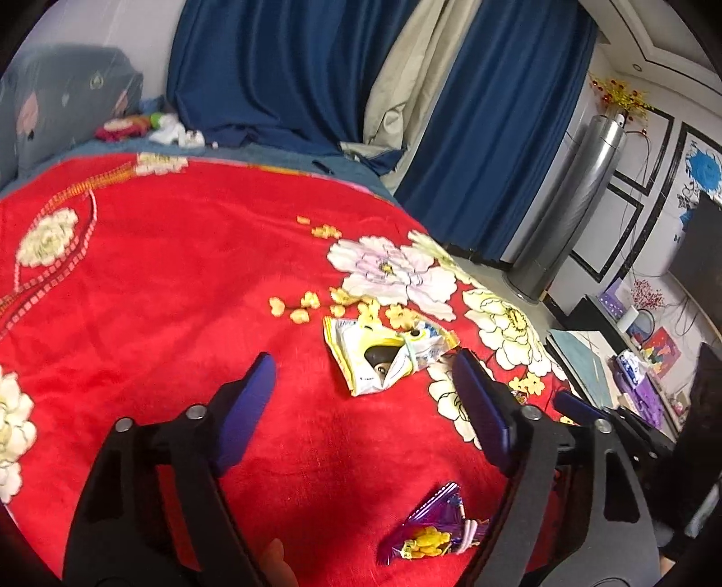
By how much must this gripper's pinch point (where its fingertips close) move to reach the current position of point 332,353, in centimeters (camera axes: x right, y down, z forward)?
(-2.1, 1.4, 6.9)

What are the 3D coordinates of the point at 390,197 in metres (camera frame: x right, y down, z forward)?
(0.117, -0.357, 1.064)

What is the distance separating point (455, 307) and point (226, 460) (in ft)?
1.03

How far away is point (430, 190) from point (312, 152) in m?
0.85

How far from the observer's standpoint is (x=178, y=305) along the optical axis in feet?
0.56

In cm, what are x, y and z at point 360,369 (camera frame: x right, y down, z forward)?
(0.0, 5.7, 19.1)

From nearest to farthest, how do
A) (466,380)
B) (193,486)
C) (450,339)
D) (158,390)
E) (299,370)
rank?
(193,486)
(466,380)
(158,390)
(299,370)
(450,339)

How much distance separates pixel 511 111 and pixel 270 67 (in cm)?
154.9

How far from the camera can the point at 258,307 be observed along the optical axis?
20.3cm

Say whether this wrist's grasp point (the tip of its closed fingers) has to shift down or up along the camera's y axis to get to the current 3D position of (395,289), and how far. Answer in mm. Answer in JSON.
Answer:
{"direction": "up", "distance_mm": 33}

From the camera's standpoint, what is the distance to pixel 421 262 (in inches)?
15.15

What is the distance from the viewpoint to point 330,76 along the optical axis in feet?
3.86

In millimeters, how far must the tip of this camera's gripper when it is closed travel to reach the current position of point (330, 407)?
60

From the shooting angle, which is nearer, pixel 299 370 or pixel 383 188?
pixel 299 370

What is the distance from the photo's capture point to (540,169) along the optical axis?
5.476 ft

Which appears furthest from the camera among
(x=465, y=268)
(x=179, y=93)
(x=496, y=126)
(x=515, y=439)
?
(x=465, y=268)

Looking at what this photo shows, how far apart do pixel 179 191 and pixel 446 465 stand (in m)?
0.41

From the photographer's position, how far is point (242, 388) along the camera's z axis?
0.08m

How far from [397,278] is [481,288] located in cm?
13.1

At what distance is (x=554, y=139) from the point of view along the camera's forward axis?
1514 millimetres

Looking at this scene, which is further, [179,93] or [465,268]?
[465,268]

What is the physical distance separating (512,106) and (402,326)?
1980mm

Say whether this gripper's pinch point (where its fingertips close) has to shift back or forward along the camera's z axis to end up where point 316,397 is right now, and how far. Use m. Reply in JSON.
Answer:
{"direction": "forward", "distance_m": 0.039}

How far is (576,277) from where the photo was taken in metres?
1.91

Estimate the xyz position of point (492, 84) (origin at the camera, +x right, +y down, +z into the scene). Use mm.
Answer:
(846, -1307, 1284)

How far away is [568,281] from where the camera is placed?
6.525 feet

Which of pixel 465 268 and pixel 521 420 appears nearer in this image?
pixel 521 420
